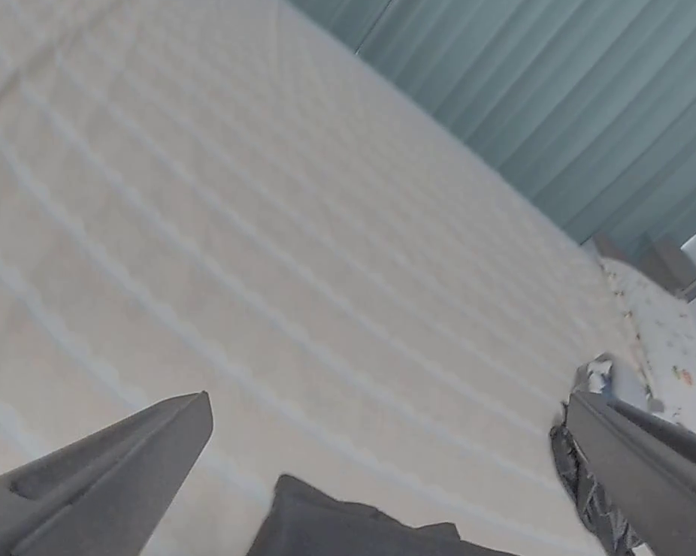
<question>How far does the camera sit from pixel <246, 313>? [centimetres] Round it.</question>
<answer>about 39 cm</answer>
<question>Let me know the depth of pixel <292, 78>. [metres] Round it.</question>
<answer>about 0.77 m</answer>
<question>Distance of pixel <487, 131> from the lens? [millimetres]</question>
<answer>about 1461 mm</answer>
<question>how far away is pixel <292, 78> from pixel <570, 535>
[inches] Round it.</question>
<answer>about 37 in</answer>
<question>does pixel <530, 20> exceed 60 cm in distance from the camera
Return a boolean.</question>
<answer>true</answer>
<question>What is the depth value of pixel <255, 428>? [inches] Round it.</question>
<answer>about 13 in</answer>
